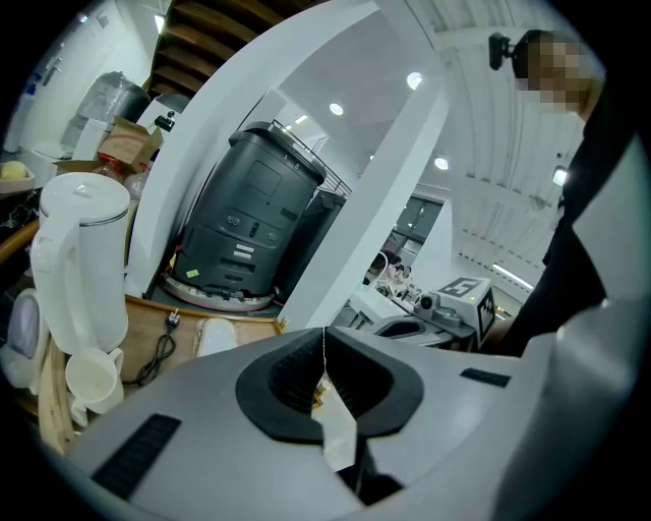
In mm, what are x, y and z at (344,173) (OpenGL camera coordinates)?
(836, 3427, -5879)

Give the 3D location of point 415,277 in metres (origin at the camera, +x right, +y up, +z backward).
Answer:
(3.215, -0.760, -4.890)

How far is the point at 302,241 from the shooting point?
123.4cm

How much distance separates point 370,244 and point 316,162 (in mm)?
526

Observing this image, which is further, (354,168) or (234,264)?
(354,168)

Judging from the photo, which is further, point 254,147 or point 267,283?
point 267,283

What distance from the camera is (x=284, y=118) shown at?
406.5 centimetres

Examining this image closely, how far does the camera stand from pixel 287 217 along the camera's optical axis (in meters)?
0.85

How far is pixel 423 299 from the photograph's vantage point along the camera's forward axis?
187 millimetres

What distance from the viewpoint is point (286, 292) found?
120.8cm

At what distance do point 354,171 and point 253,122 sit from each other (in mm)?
6476

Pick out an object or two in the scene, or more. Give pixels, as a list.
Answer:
- mug (92,379)

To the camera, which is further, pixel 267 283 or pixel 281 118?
pixel 281 118

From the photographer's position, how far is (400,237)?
19.689 feet

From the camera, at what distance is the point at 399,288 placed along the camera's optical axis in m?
3.05

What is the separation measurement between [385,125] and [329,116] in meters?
1.80

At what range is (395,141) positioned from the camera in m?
0.76

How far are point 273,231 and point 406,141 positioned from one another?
0.93 metres
